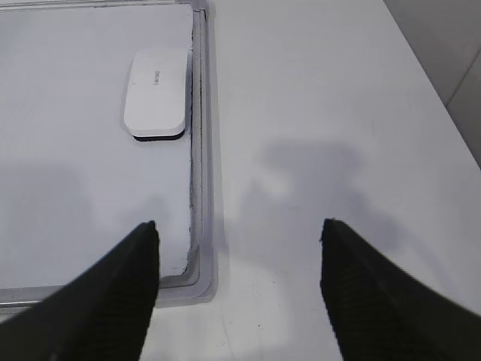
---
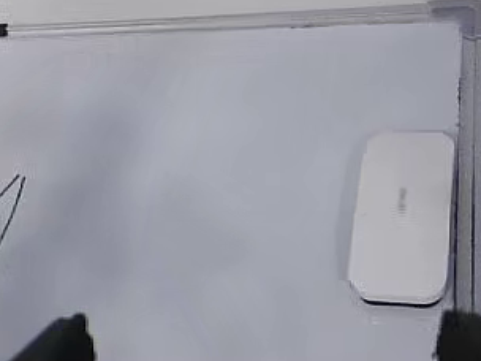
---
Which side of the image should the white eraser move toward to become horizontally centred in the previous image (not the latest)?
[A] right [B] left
[A]
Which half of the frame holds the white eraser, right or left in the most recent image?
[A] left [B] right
[B]
